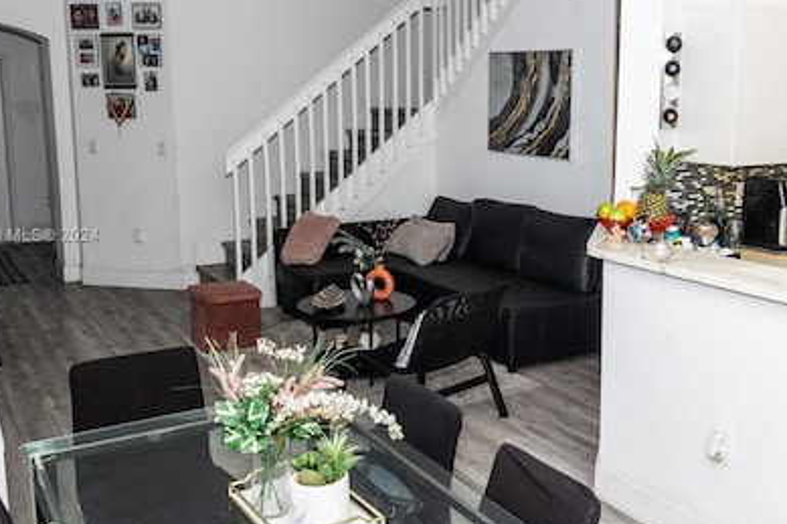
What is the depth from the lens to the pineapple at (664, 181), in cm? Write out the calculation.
Edges: (673, 146), (644, 218)
Actual size across the view ≈ 33.1 cm
Size in pixels = √((673 - 644)² + (218 - 146)²) = 78 px
Focal length ≈ 890 px
Distance from the camera = focal length · actual size / size in pixels = 890 · 33.1 / 78 = 377.7 cm
